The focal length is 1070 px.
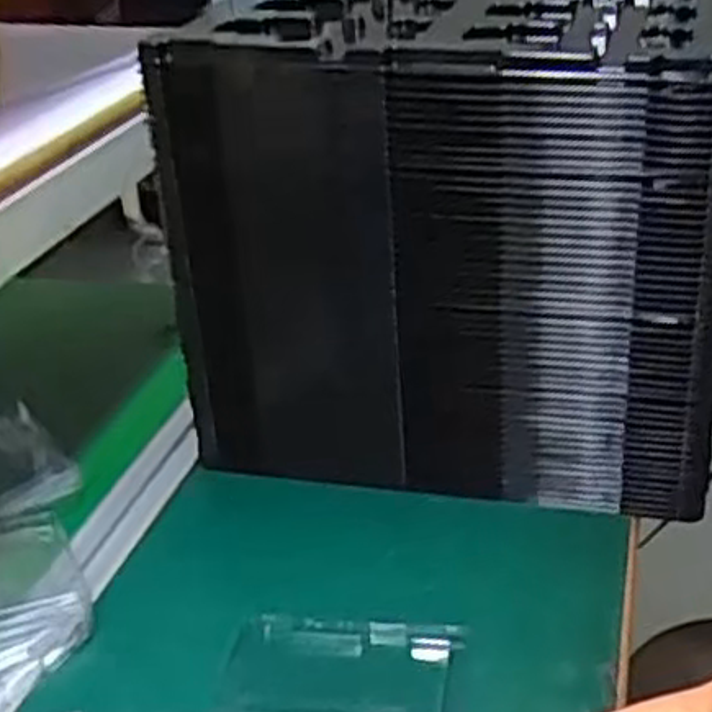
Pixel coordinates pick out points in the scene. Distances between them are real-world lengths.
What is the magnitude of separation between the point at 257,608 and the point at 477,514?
6.07 inches

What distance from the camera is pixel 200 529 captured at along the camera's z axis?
676 millimetres

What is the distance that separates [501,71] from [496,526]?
0.280 metres

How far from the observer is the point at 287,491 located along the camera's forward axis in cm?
70.7

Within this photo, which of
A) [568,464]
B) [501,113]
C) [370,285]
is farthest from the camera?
[370,285]

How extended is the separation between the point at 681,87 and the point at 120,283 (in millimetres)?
574

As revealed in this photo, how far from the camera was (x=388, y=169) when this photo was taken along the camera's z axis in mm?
592

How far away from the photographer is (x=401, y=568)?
2.049 feet

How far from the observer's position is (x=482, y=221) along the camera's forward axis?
0.602m

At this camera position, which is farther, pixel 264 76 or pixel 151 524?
pixel 151 524

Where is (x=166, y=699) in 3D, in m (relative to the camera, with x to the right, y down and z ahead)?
(-0.095, 0.174, 0.553)

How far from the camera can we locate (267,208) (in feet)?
2.251

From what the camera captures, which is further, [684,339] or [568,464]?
[568,464]

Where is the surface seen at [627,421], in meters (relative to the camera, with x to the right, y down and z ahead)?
(0.160, 0.039, 0.620)

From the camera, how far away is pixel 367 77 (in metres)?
0.574

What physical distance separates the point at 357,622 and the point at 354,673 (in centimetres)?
3.1

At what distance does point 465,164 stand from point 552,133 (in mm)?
51

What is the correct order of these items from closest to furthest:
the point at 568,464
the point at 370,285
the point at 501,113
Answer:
the point at 501,113, the point at 568,464, the point at 370,285

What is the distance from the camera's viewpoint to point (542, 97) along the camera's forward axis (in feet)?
1.811

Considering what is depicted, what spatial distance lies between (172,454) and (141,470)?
0.083ft

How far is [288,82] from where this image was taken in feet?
1.972

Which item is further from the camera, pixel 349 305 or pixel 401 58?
pixel 349 305

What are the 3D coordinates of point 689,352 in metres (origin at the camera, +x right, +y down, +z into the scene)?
(0.190, -0.002, 0.596)
